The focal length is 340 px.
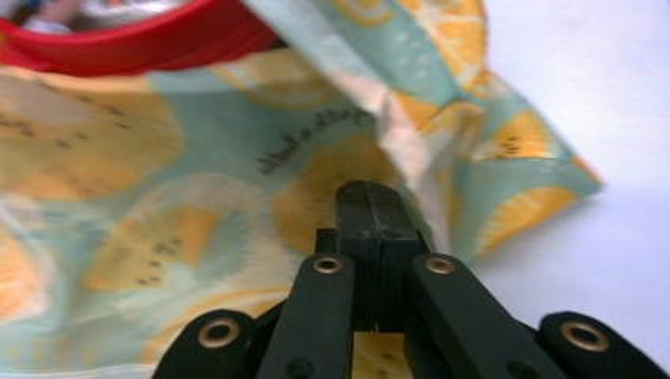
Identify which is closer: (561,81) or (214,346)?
(214,346)

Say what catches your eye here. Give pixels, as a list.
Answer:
- fabric (158,158)

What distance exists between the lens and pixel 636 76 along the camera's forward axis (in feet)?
0.471

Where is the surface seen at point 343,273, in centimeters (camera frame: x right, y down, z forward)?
(0.2, 1.7, 6.7)

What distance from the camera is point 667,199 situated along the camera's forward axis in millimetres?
126

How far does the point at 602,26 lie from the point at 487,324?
171 millimetres

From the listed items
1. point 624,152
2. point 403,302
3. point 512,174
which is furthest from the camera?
point 624,152

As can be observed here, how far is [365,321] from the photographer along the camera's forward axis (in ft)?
0.255

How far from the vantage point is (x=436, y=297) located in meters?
0.061

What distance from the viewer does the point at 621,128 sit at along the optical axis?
0.137 metres

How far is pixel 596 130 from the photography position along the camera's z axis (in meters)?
0.138

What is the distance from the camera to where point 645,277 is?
0.383 feet

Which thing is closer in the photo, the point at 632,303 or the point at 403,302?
the point at 403,302

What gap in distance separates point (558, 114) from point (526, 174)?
0.191 feet

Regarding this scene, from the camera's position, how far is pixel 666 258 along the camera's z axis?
0.388 feet

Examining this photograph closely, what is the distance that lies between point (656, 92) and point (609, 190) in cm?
5.0

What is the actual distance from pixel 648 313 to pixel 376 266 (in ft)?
0.340

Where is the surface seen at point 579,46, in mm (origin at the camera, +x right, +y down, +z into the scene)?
(111, -65, 154)
